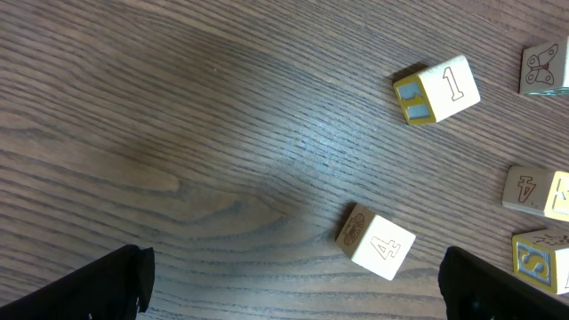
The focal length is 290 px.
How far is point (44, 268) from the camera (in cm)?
16.7
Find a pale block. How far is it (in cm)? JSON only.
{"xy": [374, 241], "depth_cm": 16.2}
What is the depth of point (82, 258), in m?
0.17
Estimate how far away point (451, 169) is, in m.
0.20
